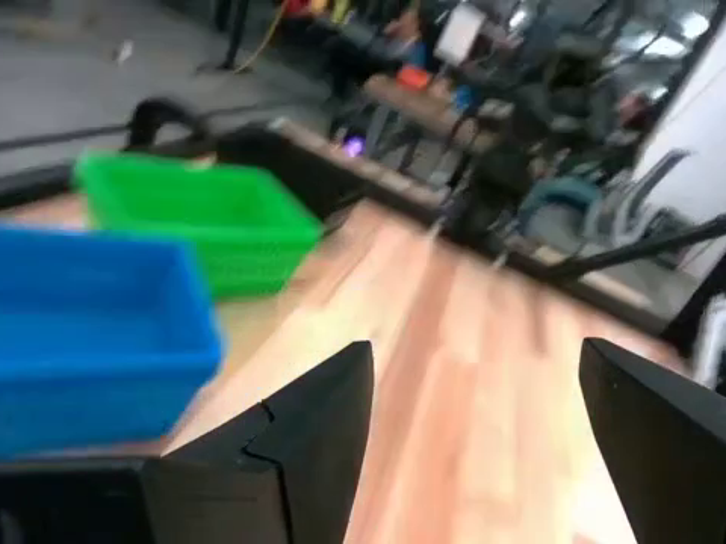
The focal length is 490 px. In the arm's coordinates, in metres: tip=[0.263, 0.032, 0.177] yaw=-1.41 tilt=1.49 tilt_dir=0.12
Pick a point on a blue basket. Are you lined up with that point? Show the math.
Blue basket: at (91, 340)
Where the gripper would land, going straight down: below the picture
Offset right in the picture ~ -0.157 m
Offset up in the picture ~ 0.161 m
Picture right, in the arm's axes = (cos(yaw), sin(yaw)) = (cos(-1.41), sin(-1.41)) = (0.160, -0.987)
Picture up, in the arm's axes = (-sin(yaw), cos(yaw)) = (0.987, 0.160)
Move = offset right * picture right + offset up * picture up = -0.157 * (0.160, -0.987) + 0.161 * (0.987, 0.160) = (0.134, 0.181) m
Target = tip + move = (0.263, 0.032) + (0.134, 0.181) = (0.397, 0.213) m
Length of the move = sqrt(0.134**2 + 0.181**2) = 0.225 m
Lined up (within 0.02 m)? 0.225 >= 0.02, so no
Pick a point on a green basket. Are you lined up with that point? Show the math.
Green basket: at (226, 209)
Where the gripper would land, going straight down: below the picture
Offset right in the picture ~ -0.153 m
Offset up in the picture ~ 0.349 m
Picture right, in the arm's axes = (cos(yaw), sin(yaw)) = (cos(-1.41), sin(-1.41)) = (0.160, -0.987)
Picture up, in the arm's axes = (-sin(yaw), cos(yaw)) = (0.987, 0.160)
Move = offset right * picture right + offset up * picture up = -0.153 * (0.160, -0.987) + 0.349 * (0.987, 0.160) = (0.320, 0.207) m
Target = tip + move = (0.263, 0.032) + (0.320, 0.207) = (0.583, 0.239) m
Length of the move = sqrt(0.320**2 + 0.207**2) = 0.381 m
Lined up (within 0.02 m)? 0.381 >= 0.02, so no
